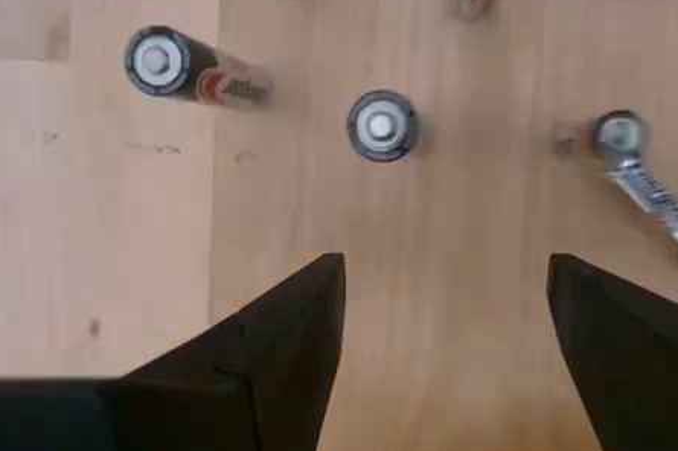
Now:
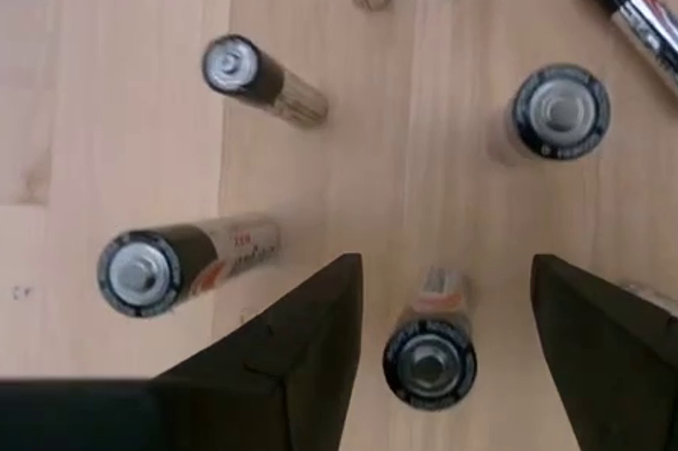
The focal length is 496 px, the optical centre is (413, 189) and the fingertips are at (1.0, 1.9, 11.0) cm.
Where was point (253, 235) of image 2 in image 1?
[248, 70]
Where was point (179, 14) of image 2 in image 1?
out of view
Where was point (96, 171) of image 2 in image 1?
[110, 29]
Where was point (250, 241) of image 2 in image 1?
[245, 72]
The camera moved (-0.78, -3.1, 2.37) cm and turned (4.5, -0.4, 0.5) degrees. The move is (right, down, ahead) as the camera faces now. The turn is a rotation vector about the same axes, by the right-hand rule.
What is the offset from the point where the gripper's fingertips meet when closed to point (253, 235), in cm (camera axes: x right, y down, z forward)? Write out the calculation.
Same point in image 1: (248, 70)
Lens distortion: small
Corrected for the turn = (248, 70) rotated by (-4.5, 0.4, -0.5) degrees = (253, 112)
Parallax in y = 112 − 235 = -123 px
Pixels from centre = 112 − 189 = -77 px
Depth = (focal length × move down − pixels from centre × move ahead) ÷ parallax = (496 × (-3.1) − (-77) × 2.37) ÷ (-123) = (-1537.6 − (-182.49)) ÷ (-123) = -1355.11 ÷ (-123) = 11.0 cm
Right of the camera = (x − centre x) × depth ÷ focal length = (253 − 413) × 11.0 ÷ 496 = -3.5 cm
Down from the camera = (y − centre y) × depth ÷ focal length = (235 − 189) × 11.0 ÷ 496 = 1.0 cm
From the fingertips = (right, down, depth) − fingertips = (-3.5, 1.0, 11.0) − (1.0, 1.9, 11.0) = (-4.5, -0.9, 0.0) cm
Between the fingers? maybe
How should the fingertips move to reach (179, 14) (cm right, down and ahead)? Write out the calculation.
Same point in image 1: out of view, so can't triangulate
Estimated depth ≈ 12.7 cm
Right of the camera = (x − centre x) × depth ÷ focal length = (179 − 413) × 12.7 ÷ 496 = -6.0 cm
Down from the camera = (y − centre y) × depth ÷ focal length = (14 − 189) × 12.7 ÷ 496 = -4.5 cm
From the fingertips = (right, down, depth) − fingertips = (-6.0, -4.5, 12.7) − (1.0, 1.9, 11.0) = (-7.0, -6.4, 1.7) cm
Between the fingers? no
